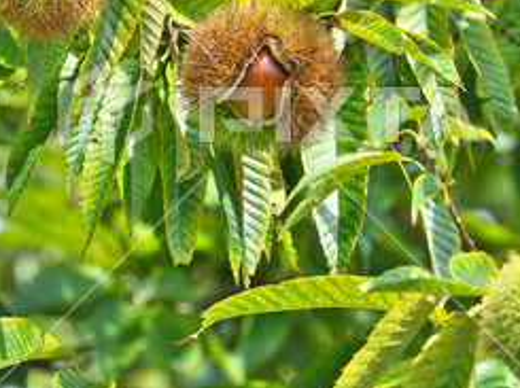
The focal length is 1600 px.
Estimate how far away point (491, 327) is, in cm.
57.3
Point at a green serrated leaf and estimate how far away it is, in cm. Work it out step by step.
Position in the image: (302, 297)
Edges: (202, 314), (402, 293)
Size in pixels = √((402 - 202)² + (314 - 293)²) = 201 px
Actual size ≈ 7.4 cm
Depth = focal length × actual size / size in pixels = 1600 × 7.4 / 201 = 58.9 cm
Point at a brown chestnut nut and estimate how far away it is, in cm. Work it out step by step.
Position in the image: (260, 87)
Edges: (247, 119), (272, 54)
Size in pixels = √((272 - 247)² + (119 - 54)²) = 70 px
Actual size ≈ 2.6 cm
Depth = focal length × actual size / size in pixels = 1600 × 2.6 / 70 = 59.4 cm
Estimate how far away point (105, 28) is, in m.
0.61
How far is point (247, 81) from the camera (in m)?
0.59
